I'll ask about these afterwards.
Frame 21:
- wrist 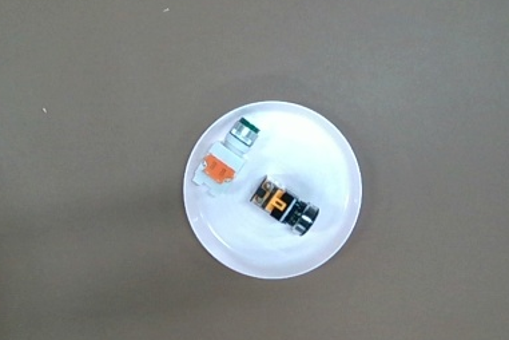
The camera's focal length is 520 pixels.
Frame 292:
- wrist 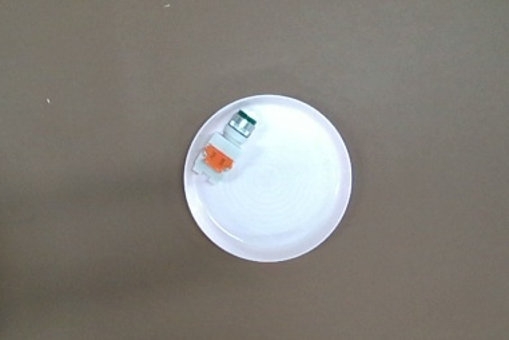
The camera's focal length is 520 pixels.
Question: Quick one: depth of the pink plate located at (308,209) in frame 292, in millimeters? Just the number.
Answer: 590

